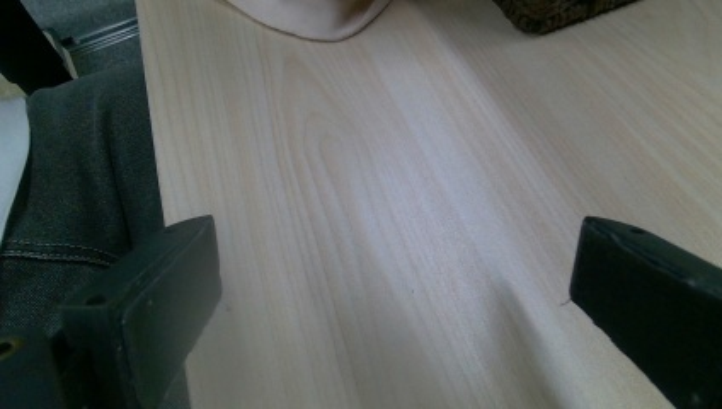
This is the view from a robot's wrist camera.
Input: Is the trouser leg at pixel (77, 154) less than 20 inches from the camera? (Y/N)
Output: Y
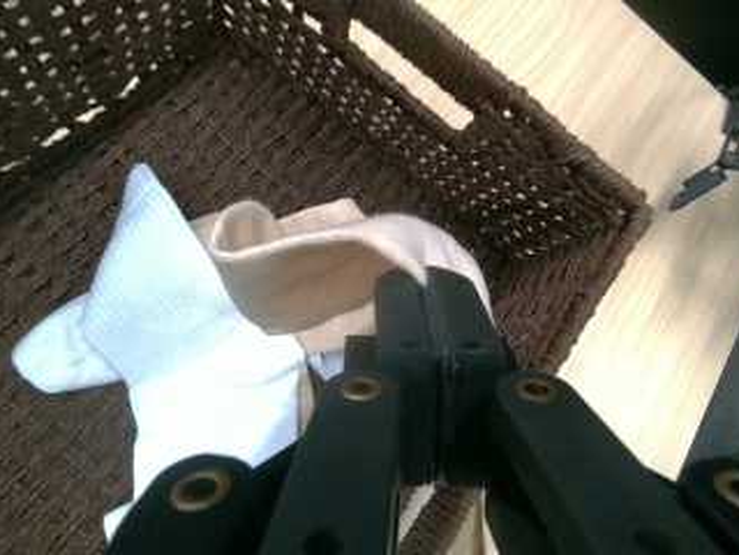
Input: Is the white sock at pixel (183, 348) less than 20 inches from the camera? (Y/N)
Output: Y
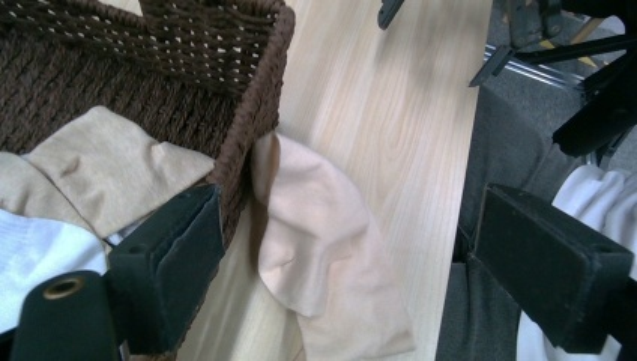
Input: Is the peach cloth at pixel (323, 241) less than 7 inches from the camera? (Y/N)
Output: N
